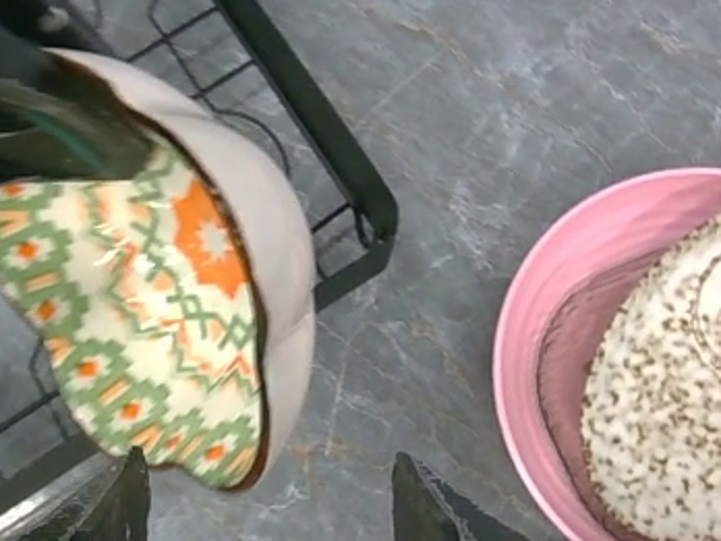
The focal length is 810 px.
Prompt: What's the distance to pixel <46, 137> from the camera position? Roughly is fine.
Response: 16 cm

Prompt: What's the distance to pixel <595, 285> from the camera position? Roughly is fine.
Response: 39 cm

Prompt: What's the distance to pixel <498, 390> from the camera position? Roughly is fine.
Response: 37 cm

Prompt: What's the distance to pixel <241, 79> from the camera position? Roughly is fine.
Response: 44 cm

